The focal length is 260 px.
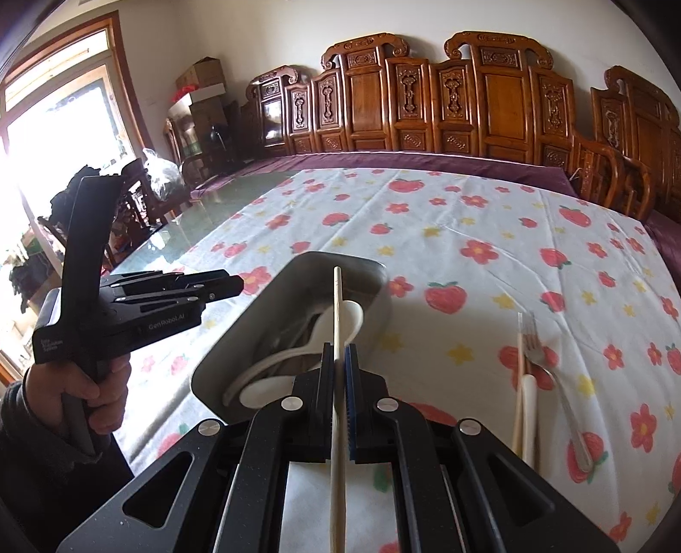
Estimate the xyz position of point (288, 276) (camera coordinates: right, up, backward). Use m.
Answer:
(-0.061, 0.000, -0.308)

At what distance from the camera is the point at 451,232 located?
385 mm

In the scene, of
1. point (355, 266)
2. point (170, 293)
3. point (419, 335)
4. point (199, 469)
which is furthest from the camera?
point (355, 266)

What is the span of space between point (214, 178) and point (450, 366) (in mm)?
1775

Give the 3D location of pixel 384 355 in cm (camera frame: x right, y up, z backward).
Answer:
(4.4, -7.8, -25.0)

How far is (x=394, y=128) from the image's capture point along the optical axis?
1.168m

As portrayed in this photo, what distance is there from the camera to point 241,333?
256mm

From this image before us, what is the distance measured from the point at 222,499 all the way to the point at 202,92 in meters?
2.179

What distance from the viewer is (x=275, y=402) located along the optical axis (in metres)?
0.076

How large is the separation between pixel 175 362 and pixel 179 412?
3.17 inches

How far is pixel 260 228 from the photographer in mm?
528

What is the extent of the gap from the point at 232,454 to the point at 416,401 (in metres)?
0.184

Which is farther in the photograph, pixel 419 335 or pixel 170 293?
pixel 419 335

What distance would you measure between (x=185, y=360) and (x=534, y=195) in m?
0.704

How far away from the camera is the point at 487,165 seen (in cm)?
88.8

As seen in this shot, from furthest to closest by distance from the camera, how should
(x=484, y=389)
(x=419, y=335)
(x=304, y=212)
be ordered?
(x=304, y=212) > (x=419, y=335) > (x=484, y=389)

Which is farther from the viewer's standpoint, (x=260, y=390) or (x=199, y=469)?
(x=260, y=390)

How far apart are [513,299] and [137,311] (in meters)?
0.352

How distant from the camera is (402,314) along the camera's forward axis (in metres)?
0.285

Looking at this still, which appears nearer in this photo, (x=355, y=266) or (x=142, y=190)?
(x=355, y=266)

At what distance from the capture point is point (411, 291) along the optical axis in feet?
1.015

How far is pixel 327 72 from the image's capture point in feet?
3.897

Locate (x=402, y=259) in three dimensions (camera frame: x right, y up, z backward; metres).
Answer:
(0.085, 0.023, -0.357)
